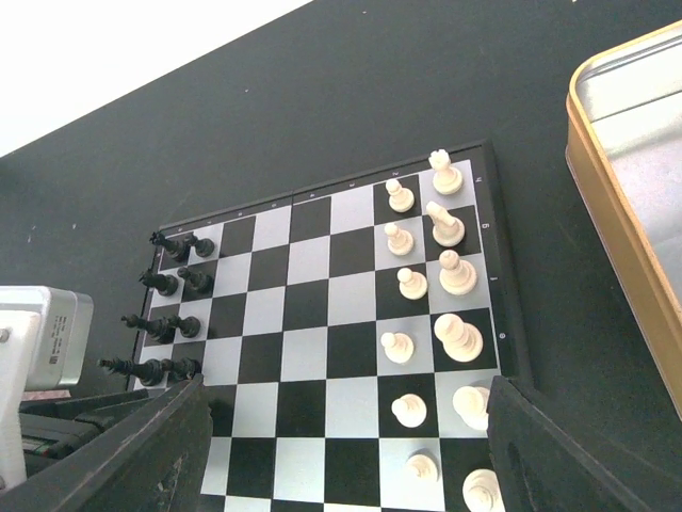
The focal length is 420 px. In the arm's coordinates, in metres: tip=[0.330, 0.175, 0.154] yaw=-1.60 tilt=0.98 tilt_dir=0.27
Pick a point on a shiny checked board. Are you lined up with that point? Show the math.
Shiny checked board: pixel (309, 280)
Where the gripper would land if lowered vertically: (458, 434)
Gap right in the picture ≈ -0.085 m
Gap up in the picture ≈ 0.097 m
Picture right, in the arm's axes = (cos(yaw), sin(yaw)) = (cos(-1.60), sin(-1.60)) = (-0.029, -1.000)
Picture up, in the arm's axes = (-sin(yaw), cos(yaw)) = (1.000, -0.029)
Move = gap right × picture right + gap up × picture up = -0.085 × (-0.029, -1.000) + 0.097 × (1.000, -0.029) = (0.099, 0.082) m
Target = tip + move = (0.330, 0.175) + (0.099, 0.082) = (0.429, 0.257) m
Length of the move = √(0.099² + 0.082²) = 0.129 m
Lined up (within 0.02 m)? 0.129 ≥ 0.02, so no
